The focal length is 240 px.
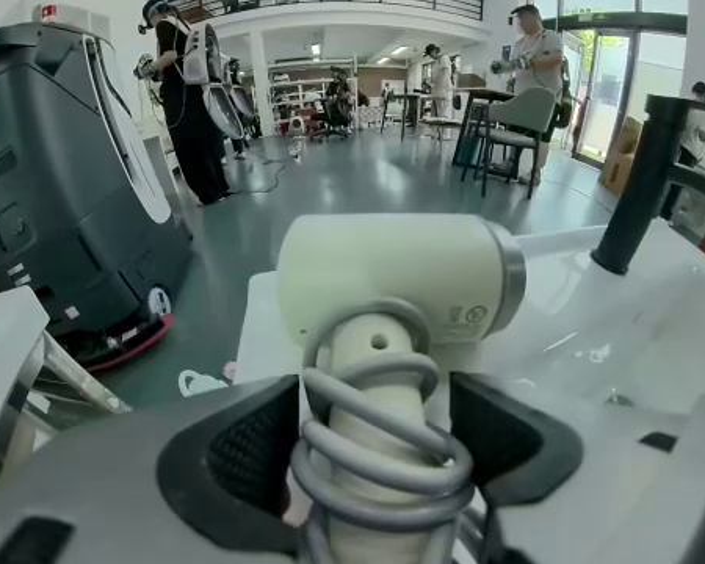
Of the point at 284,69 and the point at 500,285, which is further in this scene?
the point at 284,69

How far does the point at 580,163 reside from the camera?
2.613 meters

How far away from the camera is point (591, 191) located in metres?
1.656

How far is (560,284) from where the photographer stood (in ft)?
0.516

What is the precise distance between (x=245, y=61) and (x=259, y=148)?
9.260 ft

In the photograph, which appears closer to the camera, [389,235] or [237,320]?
[389,235]

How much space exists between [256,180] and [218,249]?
114.9 centimetres

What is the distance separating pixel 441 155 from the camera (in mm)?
2448

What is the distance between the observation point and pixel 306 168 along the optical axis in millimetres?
2168

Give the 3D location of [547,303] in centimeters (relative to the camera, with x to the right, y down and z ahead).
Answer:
(14.8, 1.9, 14.6)

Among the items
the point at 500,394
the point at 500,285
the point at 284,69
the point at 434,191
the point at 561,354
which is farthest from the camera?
the point at 284,69

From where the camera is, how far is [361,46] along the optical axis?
4039mm

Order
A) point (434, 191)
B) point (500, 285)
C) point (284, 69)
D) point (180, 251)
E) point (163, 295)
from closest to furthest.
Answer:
point (500, 285)
point (163, 295)
point (180, 251)
point (434, 191)
point (284, 69)

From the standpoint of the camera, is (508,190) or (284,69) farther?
(284,69)

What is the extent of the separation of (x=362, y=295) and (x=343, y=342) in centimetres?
1.9

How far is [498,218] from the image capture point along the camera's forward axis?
1.248m

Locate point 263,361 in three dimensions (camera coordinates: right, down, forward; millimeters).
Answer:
(-50, 45, 129)

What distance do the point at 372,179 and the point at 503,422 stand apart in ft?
6.525

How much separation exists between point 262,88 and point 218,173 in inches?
147.79

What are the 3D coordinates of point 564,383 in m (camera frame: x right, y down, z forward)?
(0.123, 0.063, 0.103)

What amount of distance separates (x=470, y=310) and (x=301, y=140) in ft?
13.954

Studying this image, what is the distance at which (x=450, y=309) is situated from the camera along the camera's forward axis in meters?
0.093

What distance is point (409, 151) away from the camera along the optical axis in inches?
103.81
